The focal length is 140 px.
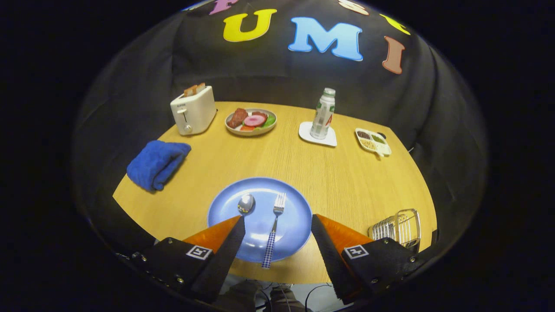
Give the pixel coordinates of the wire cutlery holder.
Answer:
(401, 227)

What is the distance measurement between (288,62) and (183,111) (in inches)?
20.28

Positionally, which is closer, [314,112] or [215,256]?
[215,256]

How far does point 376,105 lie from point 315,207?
663 millimetres

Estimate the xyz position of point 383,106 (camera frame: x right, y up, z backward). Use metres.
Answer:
(0.537, 0.329, -0.542)

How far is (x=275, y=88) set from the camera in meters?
0.623

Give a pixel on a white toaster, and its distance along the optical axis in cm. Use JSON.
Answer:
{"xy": [193, 110], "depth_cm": 38.2}

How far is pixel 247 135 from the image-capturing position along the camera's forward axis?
46.6 cm

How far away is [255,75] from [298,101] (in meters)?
0.275

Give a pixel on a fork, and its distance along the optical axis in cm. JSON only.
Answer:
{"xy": [274, 225], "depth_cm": 25.3}

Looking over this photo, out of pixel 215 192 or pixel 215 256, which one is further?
pixel 215 192

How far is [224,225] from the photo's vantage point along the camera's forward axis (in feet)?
0.377

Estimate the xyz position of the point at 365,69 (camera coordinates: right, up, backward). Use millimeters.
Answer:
(393, 491, -433)

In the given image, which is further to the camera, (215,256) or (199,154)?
(199,154)

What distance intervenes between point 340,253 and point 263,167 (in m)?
0.322

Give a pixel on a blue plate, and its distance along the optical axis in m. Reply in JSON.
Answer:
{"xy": [290, 203], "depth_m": 0.290}

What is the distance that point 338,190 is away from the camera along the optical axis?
33.2 cm

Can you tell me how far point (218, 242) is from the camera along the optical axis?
0.275ft

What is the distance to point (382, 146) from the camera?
46.4 cm

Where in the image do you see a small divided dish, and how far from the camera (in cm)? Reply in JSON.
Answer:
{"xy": [373, 141], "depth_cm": 47.7}

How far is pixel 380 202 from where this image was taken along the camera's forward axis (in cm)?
29.9

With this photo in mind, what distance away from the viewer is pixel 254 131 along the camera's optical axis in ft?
1.505

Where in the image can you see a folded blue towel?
(157, 164)
